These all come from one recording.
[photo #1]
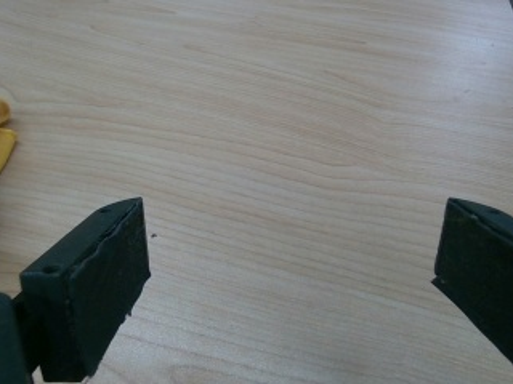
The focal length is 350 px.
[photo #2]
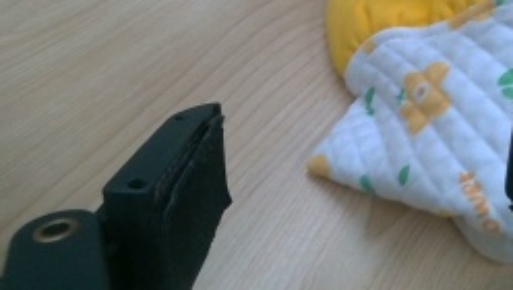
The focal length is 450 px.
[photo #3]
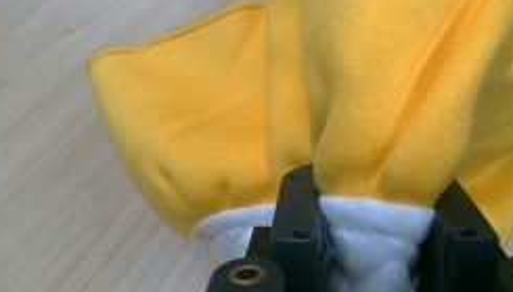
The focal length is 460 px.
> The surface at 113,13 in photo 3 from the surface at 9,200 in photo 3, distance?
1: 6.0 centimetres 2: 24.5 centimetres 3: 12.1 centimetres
3
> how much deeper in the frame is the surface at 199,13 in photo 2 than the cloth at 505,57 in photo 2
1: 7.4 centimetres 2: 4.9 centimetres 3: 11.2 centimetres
3
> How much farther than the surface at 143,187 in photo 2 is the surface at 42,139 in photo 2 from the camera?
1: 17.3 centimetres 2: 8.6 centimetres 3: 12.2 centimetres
1
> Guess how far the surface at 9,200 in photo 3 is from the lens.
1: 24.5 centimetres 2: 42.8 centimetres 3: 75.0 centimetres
1
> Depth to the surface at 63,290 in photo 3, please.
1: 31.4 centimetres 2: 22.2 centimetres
2
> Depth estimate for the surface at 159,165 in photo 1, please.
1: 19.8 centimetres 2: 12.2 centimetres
1
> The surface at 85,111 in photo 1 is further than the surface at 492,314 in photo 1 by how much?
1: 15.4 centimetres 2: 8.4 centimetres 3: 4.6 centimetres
1
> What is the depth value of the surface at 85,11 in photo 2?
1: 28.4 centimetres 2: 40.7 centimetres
1
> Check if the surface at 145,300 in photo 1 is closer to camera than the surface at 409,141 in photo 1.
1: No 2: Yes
2
